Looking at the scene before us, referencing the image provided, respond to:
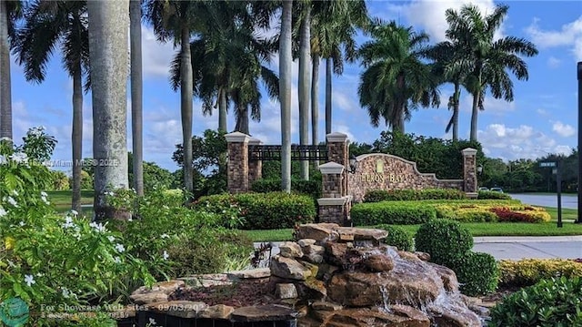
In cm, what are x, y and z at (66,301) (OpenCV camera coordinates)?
(-140, 86, 315)

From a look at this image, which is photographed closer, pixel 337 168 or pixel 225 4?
pixel 337 168

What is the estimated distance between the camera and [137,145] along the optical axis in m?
15.9

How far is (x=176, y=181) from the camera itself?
25.7 meters

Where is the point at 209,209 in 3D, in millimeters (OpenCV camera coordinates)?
(-1110, 633, 6867)

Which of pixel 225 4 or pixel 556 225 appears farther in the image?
pixel 225 4

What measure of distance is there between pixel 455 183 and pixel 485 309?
787 inches

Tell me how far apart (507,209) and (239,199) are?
9.65 meters

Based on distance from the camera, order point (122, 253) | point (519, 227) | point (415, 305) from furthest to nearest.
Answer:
1. point (519, 227)
2. point (415, 305)
3. point (122, 253)

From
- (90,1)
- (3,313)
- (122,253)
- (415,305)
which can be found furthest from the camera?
(90,1)

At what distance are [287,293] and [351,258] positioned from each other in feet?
2.97

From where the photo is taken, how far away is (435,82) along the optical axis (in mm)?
35969

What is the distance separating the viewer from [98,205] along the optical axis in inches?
249

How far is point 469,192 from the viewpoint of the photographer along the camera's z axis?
24703mm

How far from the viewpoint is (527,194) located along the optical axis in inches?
2164

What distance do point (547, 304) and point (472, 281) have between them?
3.64m

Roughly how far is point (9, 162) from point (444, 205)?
57.3 feet

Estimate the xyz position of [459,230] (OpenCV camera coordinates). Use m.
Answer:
(2.32, 0.93, 6.93)

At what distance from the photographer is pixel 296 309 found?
500 cm

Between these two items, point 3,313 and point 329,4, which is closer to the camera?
point 3,313

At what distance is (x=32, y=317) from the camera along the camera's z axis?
9.95ft

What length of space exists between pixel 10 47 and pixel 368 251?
19.6 m

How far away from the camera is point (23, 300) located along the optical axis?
265cm
